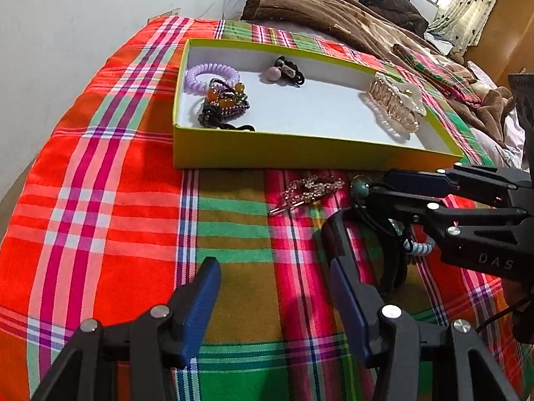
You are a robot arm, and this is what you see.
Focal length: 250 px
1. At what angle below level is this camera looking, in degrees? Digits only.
53
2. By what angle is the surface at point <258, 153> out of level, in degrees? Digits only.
89
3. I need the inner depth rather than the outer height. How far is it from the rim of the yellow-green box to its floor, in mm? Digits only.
30
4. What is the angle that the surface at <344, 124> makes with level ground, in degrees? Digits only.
2
